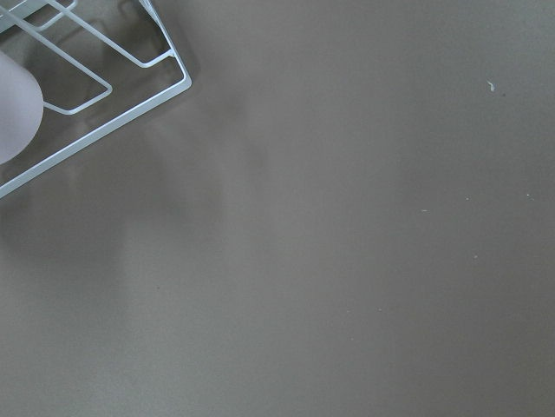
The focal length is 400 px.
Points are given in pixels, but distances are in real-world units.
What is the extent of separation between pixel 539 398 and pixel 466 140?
19.6 centimetres

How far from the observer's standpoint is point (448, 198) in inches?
11.99

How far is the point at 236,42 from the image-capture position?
0.33 m

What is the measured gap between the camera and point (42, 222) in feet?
1.10

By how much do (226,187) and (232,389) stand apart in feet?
0.52

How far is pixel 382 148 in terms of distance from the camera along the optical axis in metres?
0.31

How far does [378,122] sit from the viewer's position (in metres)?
0.31

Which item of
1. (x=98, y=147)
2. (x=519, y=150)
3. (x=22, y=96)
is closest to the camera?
(x=22, y=96)

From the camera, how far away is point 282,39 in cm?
32.3

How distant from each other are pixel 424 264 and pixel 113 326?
250 millimetres

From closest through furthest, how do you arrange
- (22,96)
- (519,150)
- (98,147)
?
(22,96) → (519,150) → (98,147)

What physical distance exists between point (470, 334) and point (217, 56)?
29.1 cm

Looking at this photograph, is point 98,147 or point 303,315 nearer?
point 303,315

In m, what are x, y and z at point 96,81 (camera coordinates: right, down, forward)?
(-0.151, -0.108, 0.335)

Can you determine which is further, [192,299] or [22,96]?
[192,299]

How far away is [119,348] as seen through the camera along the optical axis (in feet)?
1.06

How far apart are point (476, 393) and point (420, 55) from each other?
0.26 meters

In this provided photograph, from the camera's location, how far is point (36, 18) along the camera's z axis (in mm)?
343

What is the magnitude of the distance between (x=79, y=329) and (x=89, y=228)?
8.3 centimetres

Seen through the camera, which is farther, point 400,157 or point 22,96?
point 400,157

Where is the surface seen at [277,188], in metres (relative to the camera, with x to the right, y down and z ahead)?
(0.000, -0.017, 0.318)

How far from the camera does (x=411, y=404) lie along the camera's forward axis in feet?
0.98

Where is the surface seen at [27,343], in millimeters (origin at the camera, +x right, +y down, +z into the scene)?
(-208, 110, 333)
